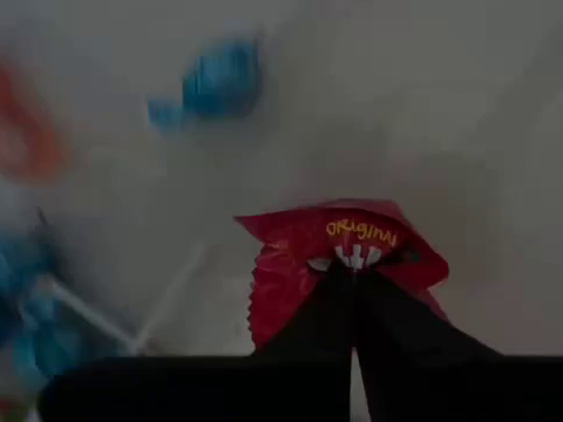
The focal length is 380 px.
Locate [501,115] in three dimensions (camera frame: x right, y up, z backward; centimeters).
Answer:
(7.9, 3.5, -12.9)

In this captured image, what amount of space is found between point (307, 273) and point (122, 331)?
93 mm

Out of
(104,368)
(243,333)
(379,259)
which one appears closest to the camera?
(104,368)

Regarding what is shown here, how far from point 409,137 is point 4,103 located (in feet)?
0.49

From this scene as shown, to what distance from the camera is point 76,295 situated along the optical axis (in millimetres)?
158

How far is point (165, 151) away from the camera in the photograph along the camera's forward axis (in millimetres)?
146

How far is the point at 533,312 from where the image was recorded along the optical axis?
0.453ft

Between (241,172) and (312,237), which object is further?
(241,172)

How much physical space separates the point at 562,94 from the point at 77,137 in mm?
178

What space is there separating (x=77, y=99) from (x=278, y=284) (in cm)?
10.3

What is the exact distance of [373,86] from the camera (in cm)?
13.3

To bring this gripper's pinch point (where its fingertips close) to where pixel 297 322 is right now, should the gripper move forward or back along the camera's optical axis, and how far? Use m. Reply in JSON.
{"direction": "back", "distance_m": 0.040}

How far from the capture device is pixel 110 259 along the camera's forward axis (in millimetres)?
155

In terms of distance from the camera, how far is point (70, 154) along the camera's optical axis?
15.0 cm

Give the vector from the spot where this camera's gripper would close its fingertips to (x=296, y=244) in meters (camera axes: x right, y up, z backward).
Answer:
(-0.017, 0.011, 0.000)

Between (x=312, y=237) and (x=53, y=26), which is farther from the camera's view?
(x=53, y=26)

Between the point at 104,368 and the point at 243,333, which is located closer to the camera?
the point at 104,368

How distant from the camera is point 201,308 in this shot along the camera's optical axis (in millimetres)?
153

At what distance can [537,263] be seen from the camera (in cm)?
13.5

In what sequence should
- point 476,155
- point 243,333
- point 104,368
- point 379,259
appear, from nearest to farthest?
1. point 104,368
2. point 379,259
3. point 476,155
4. point 243,333

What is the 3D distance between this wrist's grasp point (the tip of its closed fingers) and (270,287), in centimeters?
2.5

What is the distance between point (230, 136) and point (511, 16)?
0.11 metres

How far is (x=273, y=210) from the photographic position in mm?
144

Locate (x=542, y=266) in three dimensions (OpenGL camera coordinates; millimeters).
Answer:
(100, -21, -135)

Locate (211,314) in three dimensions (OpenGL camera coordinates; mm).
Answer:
(-27, -41, -153)

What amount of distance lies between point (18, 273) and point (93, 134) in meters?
0.06

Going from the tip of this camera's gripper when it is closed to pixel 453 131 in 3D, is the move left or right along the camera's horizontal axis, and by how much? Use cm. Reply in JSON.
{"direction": "right", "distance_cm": 4.1}
